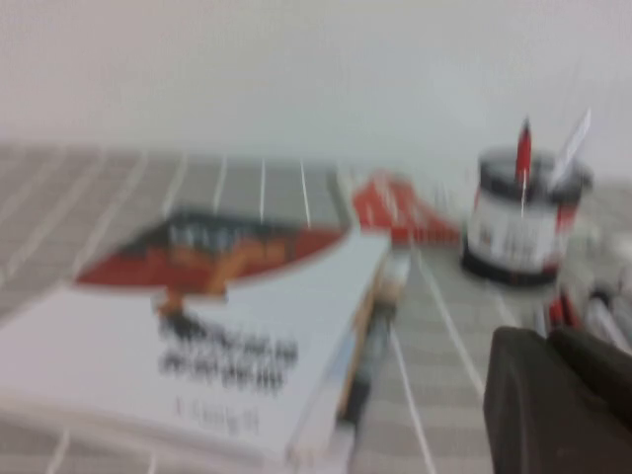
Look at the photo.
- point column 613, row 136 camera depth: 77.5 cm
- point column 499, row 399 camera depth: 10.9 cm
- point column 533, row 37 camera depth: 71.3 cm
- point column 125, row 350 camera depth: 36.7 cm
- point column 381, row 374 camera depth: 38.1 cm
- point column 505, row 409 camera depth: 10.6 cm
